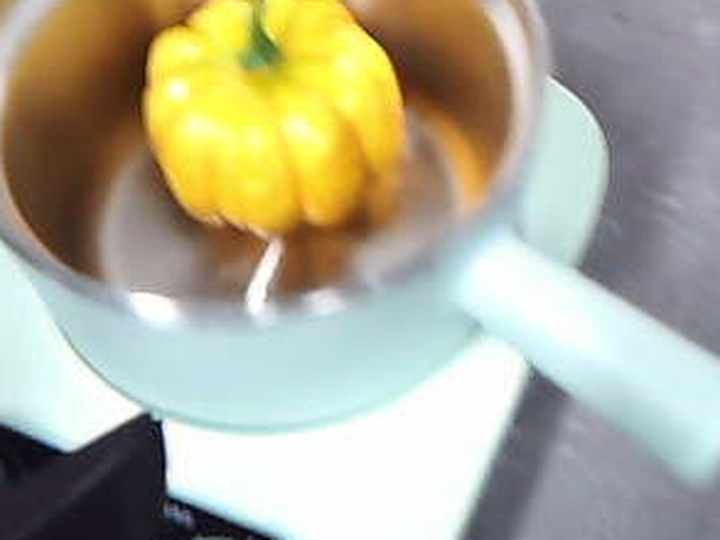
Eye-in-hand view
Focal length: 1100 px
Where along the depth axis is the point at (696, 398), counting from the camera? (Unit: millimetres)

270 mm.

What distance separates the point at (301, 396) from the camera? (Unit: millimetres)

321 mm.

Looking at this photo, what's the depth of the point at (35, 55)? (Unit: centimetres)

33.4 cm.

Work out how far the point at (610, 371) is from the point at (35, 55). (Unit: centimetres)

18.8 cm.

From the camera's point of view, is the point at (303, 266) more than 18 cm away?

Yep.

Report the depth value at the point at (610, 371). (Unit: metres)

0.279 m.

